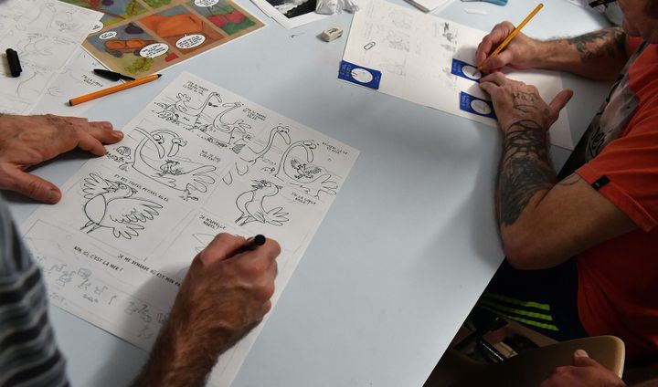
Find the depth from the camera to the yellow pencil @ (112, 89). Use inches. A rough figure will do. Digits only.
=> 36
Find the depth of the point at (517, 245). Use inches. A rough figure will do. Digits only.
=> 34
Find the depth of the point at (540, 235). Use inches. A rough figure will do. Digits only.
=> 34
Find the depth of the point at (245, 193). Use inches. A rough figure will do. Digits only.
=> 33
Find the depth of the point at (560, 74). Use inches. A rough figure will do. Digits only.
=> 46
